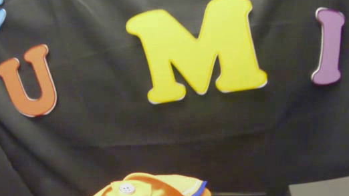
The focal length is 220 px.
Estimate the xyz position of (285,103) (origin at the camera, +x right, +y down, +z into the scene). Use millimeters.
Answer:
(367, 9, 638)

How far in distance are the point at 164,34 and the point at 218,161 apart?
0.512 meters

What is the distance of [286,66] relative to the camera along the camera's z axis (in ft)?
1.948

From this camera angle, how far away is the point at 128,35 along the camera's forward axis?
2.014 ft

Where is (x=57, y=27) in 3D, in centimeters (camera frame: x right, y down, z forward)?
(-38.6, -29.1, 62.2)

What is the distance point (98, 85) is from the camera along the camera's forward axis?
0.677m

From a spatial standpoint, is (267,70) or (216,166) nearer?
(267,70)

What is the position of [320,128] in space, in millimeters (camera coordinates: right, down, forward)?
(544, 105, 647)

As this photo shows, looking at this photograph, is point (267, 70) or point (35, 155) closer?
point (267, 70)

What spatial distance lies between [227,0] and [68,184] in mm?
1047

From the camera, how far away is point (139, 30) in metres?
0.601

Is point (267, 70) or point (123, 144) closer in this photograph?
point (267, 70)

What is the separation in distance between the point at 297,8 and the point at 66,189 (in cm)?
126.2

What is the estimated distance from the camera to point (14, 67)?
0.671 metres

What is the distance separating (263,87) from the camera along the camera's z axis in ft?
2.062

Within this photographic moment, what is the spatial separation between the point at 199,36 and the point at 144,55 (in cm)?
17.5

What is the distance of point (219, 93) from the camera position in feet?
2.132

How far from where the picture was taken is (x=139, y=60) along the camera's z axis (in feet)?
2.089

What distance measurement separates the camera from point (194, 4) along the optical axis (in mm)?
558

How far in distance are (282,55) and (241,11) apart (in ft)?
0.619

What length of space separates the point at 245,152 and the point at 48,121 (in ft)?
2.470
